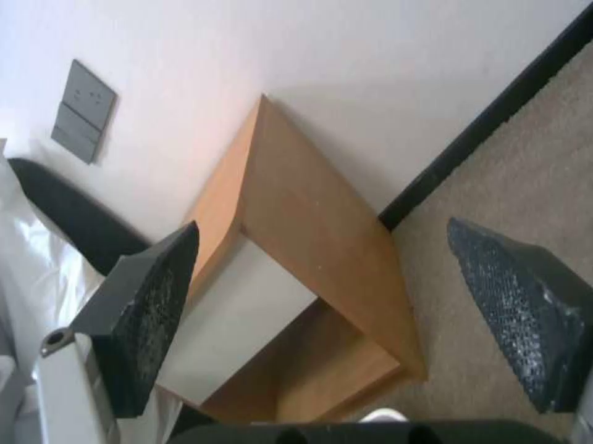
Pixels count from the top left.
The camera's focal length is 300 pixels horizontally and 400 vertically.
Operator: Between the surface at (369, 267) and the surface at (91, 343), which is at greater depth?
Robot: Farther: the surface at (369, 267)
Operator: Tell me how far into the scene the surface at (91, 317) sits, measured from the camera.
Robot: The depth is 7.8 cm.
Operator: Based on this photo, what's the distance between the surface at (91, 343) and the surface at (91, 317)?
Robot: It's about 0.8 cm.
